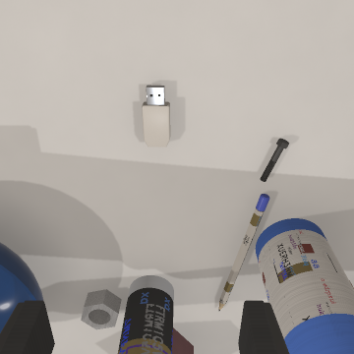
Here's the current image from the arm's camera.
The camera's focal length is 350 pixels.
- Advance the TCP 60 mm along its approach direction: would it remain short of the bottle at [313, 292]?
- yes
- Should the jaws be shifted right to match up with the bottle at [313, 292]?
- yes
